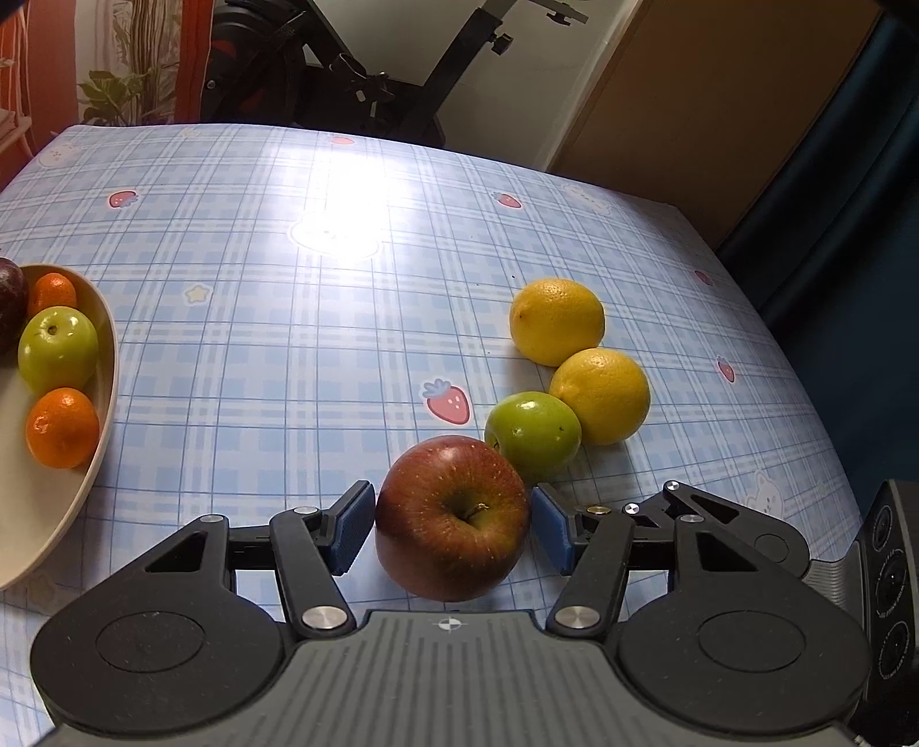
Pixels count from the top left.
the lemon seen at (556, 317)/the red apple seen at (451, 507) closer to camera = red apple
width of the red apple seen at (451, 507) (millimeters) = 48
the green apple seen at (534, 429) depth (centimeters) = 18.9
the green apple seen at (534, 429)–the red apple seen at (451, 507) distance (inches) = 2.8
